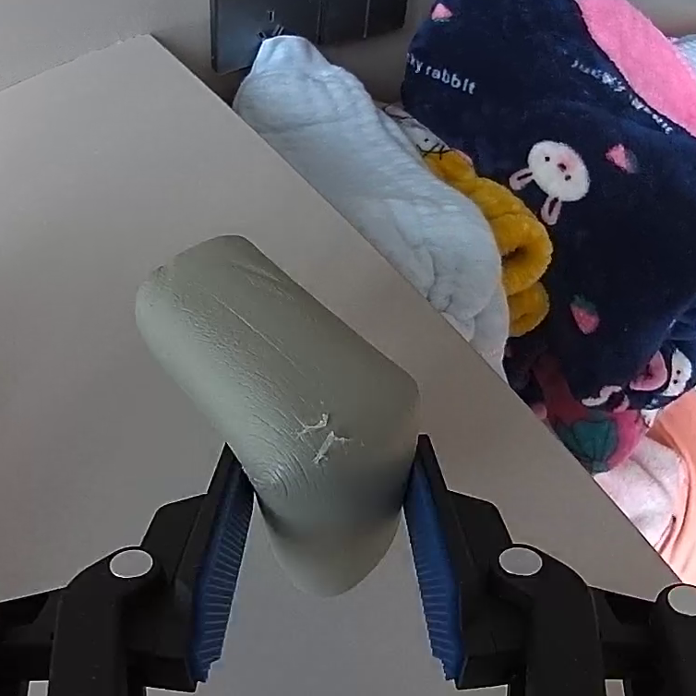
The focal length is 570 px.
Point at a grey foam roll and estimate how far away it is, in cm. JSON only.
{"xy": [315, 413], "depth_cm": 9.4}
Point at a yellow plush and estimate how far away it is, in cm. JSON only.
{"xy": [524, 246], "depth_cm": 30.6}
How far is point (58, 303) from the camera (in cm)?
19.7
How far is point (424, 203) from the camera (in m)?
0.283
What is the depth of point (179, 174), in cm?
23.9
